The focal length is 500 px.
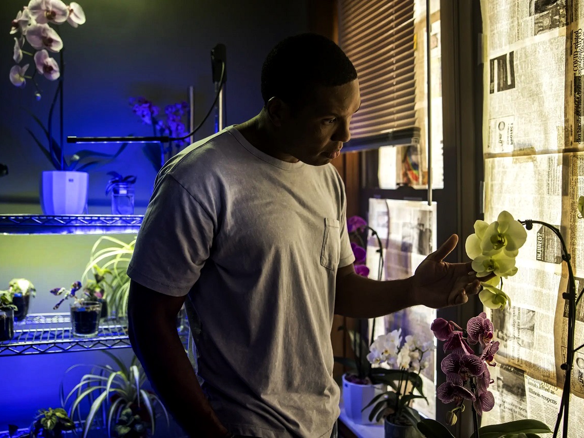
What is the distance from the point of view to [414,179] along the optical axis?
184 cm

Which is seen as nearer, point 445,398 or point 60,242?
point 445,398

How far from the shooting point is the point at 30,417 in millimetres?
2164

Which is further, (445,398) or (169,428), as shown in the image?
(169,428)

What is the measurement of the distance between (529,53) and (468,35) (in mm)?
215

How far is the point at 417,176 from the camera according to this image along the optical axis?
182cm

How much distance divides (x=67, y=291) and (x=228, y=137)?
55.1 inches

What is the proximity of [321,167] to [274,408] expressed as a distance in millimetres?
537

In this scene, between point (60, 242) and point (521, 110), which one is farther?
point (60, 242)

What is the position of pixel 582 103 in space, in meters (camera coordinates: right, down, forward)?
(0.63, -0.25, 1.08)

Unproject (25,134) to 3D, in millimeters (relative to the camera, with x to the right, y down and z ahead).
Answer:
(-1140, -361, 2139)

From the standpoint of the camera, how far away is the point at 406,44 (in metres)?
1.78

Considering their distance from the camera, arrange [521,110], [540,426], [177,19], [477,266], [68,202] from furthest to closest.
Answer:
[177,19], [68,202], [521,110], [540,426], [477,266]

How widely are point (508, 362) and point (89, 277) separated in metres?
1.76

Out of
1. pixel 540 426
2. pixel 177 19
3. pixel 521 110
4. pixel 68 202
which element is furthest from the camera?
pixel 177 19

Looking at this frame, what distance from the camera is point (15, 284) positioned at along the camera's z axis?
6.25 ft

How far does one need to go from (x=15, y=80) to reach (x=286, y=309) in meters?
1.58

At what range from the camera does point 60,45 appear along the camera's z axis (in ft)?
6.19

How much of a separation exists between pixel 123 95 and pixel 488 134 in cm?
164

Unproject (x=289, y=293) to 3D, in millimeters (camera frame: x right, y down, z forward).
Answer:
(-4, 150, 999)

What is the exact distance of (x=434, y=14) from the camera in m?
1.66

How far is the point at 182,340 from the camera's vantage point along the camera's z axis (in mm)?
1971

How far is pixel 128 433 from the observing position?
6.11 feet
